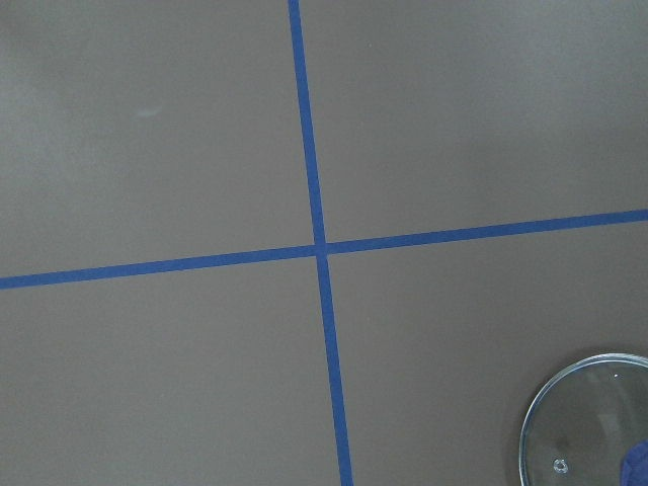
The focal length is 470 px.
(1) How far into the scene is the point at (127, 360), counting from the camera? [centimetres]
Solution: 40.2cm
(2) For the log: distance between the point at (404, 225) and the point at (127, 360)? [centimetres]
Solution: 26.7cm
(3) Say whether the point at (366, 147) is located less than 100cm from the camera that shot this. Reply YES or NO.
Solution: YES
